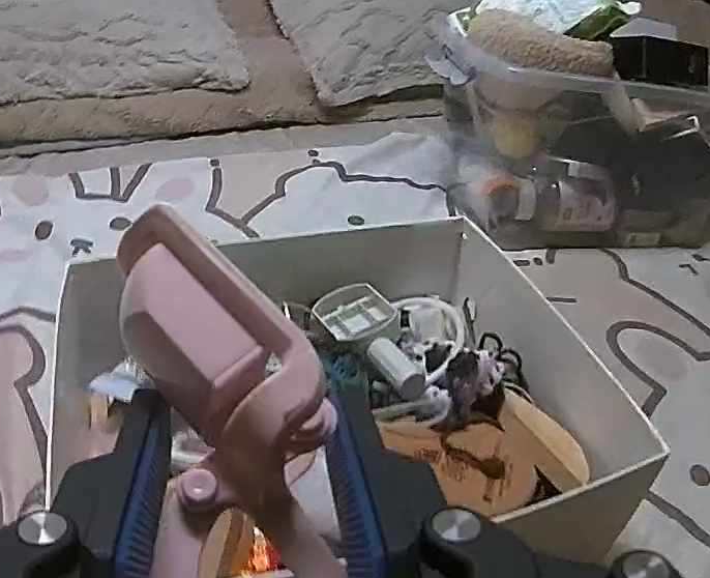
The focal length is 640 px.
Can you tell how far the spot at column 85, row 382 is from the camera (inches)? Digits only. 15.8
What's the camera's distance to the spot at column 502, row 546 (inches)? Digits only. 3.1
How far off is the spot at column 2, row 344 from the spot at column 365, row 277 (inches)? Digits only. 12.4
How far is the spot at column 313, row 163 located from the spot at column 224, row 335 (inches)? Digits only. 28.0
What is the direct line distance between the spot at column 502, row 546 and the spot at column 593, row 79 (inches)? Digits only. 22.8
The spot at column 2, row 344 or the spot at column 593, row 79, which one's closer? spot at column 2, row 344
